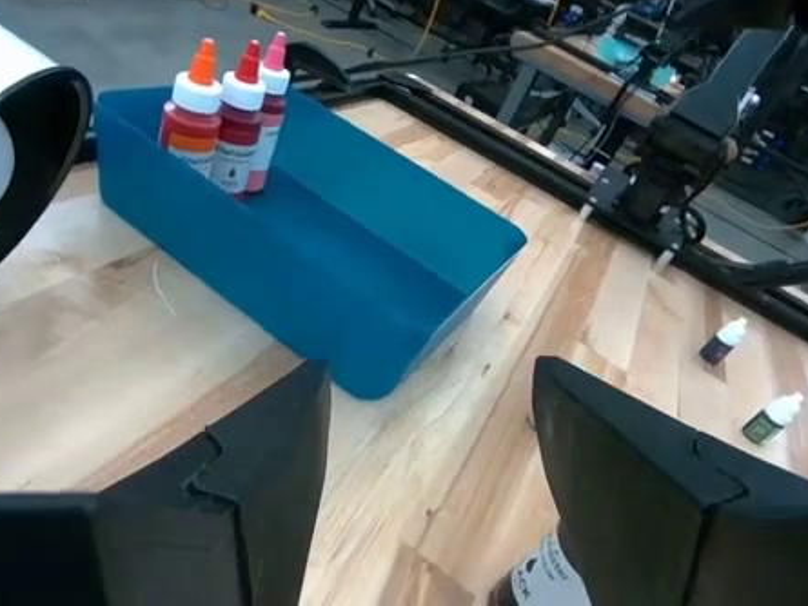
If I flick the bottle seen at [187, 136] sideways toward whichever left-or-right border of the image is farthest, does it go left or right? right
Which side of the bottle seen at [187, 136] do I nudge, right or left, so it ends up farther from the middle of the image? right
